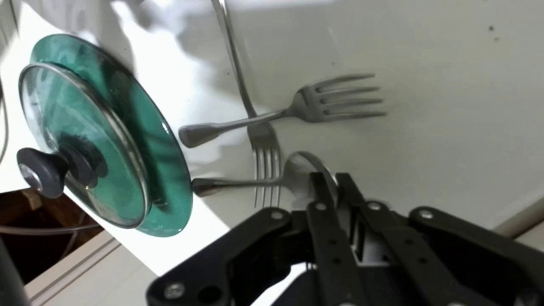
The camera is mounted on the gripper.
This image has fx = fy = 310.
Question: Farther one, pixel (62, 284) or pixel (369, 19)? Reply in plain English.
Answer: It would be pixel (62, 284).

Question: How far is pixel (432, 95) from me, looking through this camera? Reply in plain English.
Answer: The depth is 15.2 cm.

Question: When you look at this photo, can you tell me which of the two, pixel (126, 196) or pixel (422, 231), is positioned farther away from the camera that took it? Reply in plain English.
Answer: I think pixel (126, 196).

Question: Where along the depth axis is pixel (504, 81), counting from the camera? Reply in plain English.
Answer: The depth is 13.5 cm.

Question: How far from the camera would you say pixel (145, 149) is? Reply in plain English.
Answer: About 28.4 cm from the camera.

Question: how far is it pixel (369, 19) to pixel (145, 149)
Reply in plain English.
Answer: My estimate is 21.9 cm.

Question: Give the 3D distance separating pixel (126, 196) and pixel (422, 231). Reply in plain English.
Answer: Around 29.9 cm, point to point.

